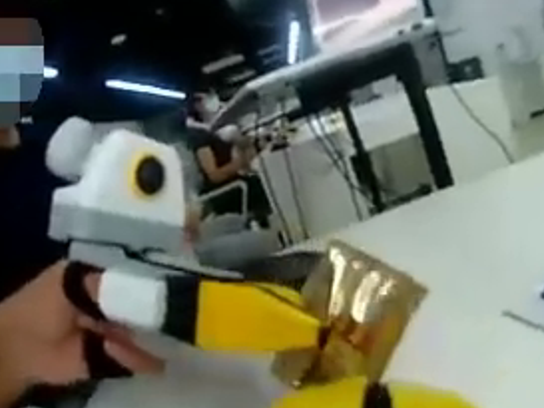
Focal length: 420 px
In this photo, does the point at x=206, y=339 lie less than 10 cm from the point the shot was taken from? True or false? False
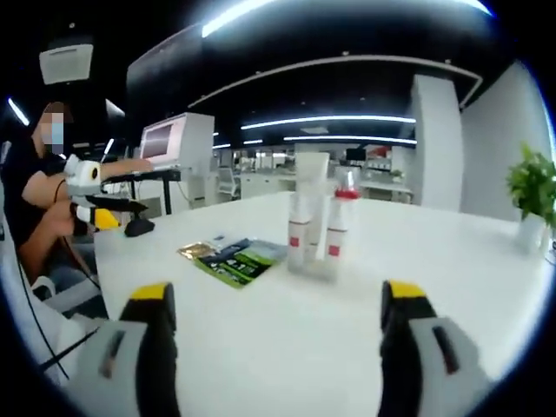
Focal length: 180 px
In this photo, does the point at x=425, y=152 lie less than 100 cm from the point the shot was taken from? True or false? False
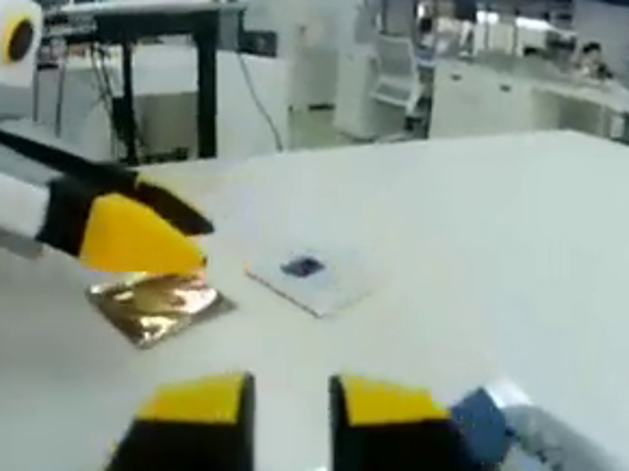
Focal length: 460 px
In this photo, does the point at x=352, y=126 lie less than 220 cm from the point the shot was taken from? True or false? False
